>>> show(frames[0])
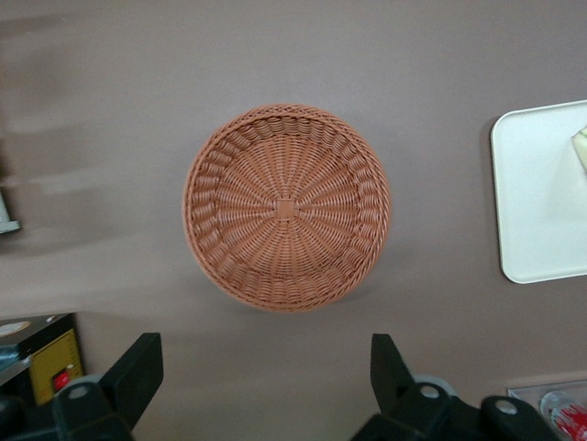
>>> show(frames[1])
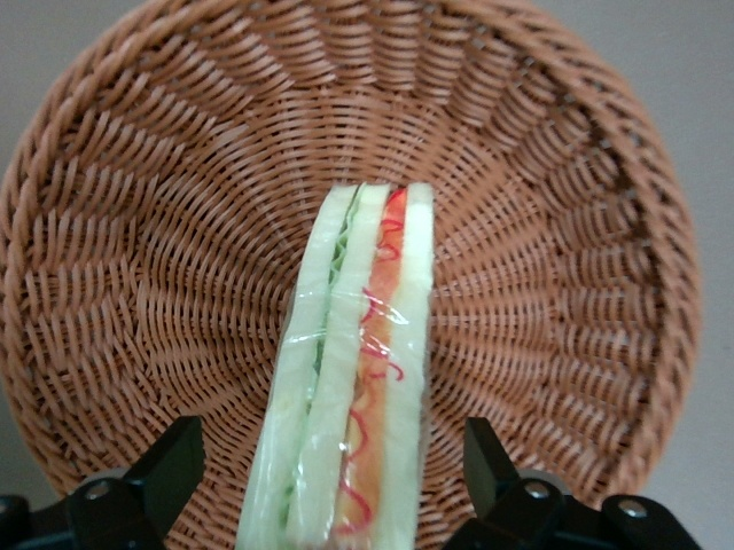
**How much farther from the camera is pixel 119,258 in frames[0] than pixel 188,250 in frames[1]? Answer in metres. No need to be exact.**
0.35 m

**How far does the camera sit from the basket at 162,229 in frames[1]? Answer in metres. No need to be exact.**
0.22 m

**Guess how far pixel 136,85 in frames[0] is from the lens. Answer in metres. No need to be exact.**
0.54 m

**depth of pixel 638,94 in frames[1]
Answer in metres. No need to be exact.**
0.22 m

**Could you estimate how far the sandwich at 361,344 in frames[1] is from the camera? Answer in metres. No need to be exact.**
0.15 m

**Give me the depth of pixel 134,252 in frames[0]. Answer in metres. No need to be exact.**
0.57 m

